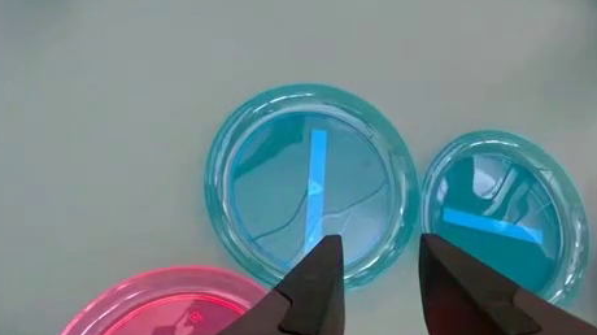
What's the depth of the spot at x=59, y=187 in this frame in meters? Maybe 0.287 m.
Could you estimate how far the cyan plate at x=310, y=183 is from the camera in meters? Its depth is about 0.318 m.
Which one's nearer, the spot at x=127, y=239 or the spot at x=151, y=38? Going with the spot at x=127, y=239.
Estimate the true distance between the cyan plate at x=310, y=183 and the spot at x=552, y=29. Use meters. Around 0.316 m.
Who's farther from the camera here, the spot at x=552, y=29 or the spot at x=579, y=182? the spot at x=552, y=29
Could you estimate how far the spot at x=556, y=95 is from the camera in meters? 0.395 m from the camera.
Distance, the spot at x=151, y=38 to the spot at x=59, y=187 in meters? I get 0.129 m.
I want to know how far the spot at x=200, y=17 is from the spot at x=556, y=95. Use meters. It's about 0.336 m.
